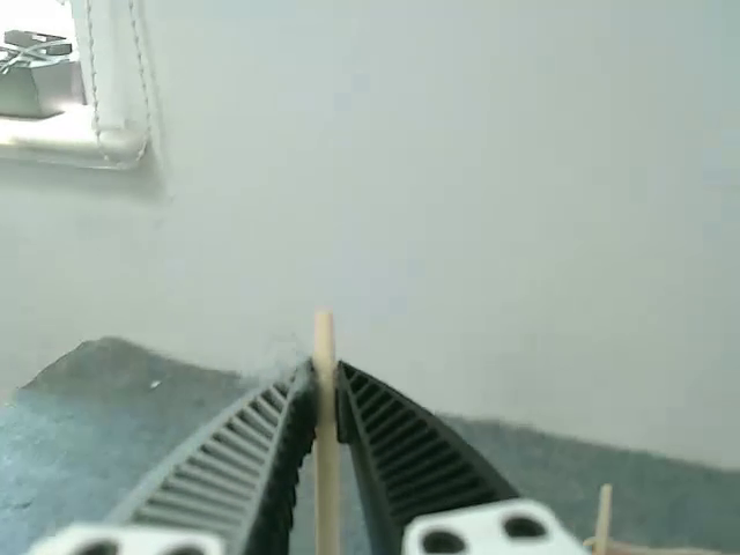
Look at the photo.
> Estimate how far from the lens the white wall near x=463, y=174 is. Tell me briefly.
The depth is 0.503 m.
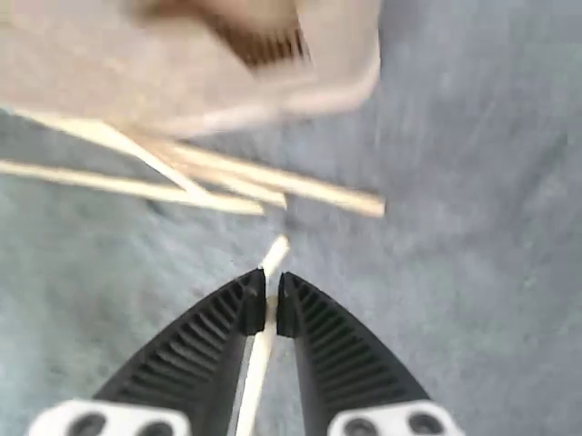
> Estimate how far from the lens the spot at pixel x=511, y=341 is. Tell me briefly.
The depth is 0.202 m.
